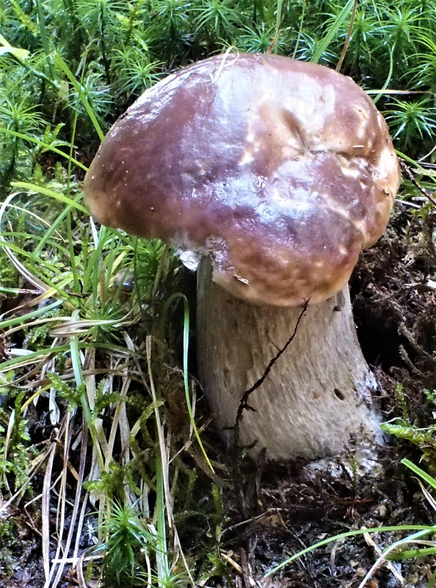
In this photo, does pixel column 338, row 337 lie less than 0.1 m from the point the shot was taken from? Nope.
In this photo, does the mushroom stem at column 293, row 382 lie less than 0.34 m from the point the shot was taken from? Yep.
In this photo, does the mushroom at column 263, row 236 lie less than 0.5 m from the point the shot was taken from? Yep.
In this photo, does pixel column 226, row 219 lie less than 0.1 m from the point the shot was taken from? Nope.
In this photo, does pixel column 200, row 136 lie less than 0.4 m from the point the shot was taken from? Yep.
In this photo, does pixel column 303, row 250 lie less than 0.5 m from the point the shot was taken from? Yep.
